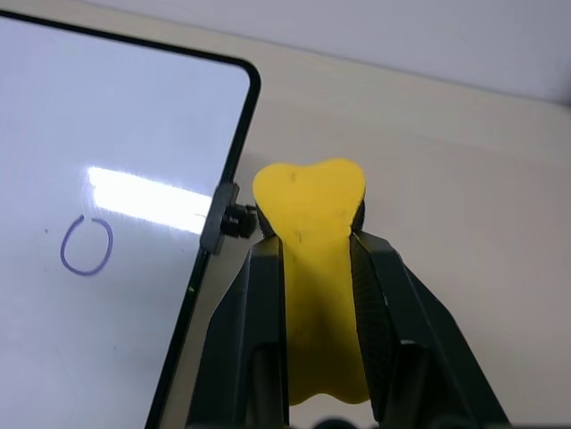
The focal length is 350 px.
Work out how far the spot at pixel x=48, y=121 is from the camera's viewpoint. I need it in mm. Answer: 180
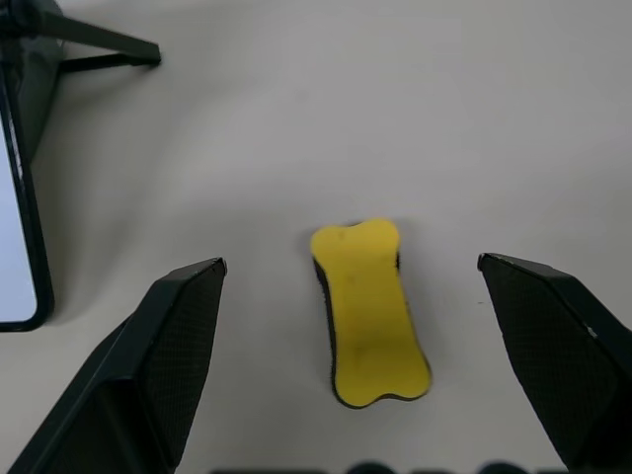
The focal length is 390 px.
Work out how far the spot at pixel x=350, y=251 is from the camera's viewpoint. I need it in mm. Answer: 156
